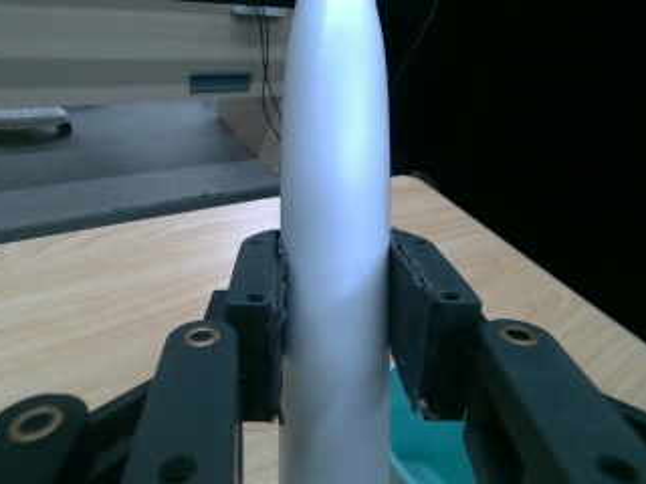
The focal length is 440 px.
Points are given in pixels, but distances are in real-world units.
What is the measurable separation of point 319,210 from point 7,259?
1.163 ft

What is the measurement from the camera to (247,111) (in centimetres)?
169.8

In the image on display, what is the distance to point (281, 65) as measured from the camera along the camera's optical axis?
141.2cm

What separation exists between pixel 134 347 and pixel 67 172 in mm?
1344

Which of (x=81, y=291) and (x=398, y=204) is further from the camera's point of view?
(x=398, y=204)

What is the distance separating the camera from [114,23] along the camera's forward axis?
3.542 feet

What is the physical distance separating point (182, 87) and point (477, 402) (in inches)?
53.94

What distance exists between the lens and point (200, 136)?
1784 millimetres

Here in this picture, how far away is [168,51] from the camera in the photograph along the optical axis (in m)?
1.194

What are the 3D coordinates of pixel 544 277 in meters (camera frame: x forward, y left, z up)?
(0.481, -0.232, -0.037)

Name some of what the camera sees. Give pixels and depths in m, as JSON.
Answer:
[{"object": "toothbrush", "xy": [336, 251], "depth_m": 0.092}]

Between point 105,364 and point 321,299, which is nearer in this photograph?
point 321,299

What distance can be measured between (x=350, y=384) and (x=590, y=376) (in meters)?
0.368

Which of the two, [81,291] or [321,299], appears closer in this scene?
[321,299]

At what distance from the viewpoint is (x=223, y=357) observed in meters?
0.064

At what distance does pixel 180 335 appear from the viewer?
0.227ft

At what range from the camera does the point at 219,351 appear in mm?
66

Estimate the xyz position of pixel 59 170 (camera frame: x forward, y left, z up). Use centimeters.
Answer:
(139.8, 88.5, 24.1)
